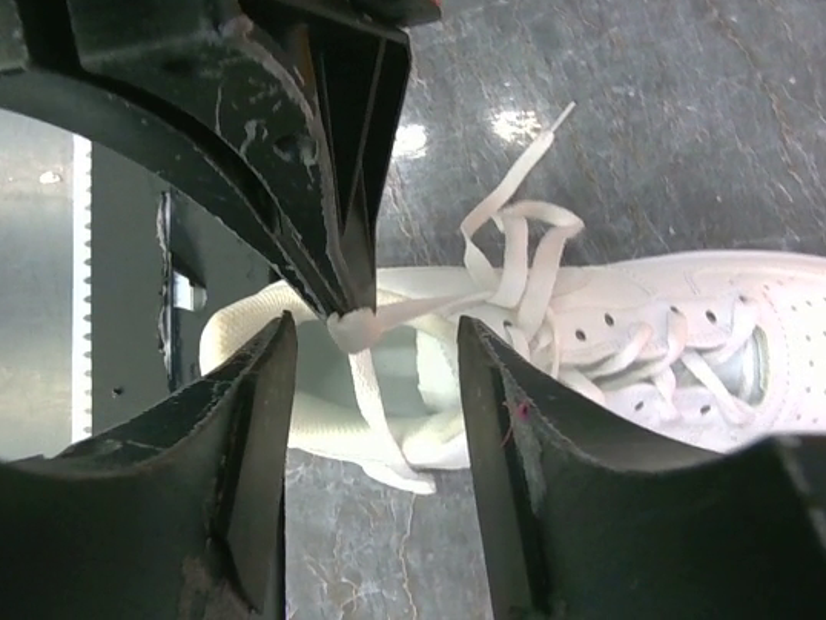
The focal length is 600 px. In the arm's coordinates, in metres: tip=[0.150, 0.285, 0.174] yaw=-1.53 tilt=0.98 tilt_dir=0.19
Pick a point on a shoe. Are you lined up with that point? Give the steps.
Shoe: pixel (719, 350)
Where the gripper would land if lowered vertically: (413, 329)
Gap right in the picture ≈ 0.104 m
Gap up in the picture ≈ -0.008 m
Picture right, in the arm's axes = (cos(yaw), sin(yaw)) = (cos(-1.53), sin(-1.53)) = (0.041, -0.999)
Picture up, in the arm's axes = (-sin(yaw), cos(yaw)) = (0.999, 0.041)
Move = gap right · picture right + gap up · picture up = 0.104 · (0.041, -0.999) + (-0.008) · (0.999, 0.041) = (-0.004, -0.104) m
Goal = tip + move = (0.150, 0.285) + (-0.004, -0.104) = (0.146, 0.181) m
Distance to move = √((-0.004)² + (-0.104)²) = 0.104 m
Lined up (within 0.02 m)? 0.104 ≥ 0.02, so no
